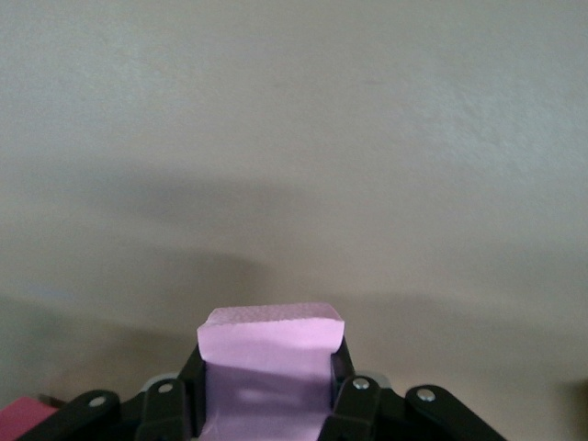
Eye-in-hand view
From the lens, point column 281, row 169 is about 26.9 centimeters away.
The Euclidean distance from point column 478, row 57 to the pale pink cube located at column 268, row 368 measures 24.1 centimeters.
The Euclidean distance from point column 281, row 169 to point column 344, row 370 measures 17.3 centimeters.
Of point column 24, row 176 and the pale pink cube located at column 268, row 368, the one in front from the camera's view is the pale pink cube located at column 268, row 368.
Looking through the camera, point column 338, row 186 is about 26.7 centimeters away.
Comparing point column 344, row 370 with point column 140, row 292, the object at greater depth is point column 140, row 292.
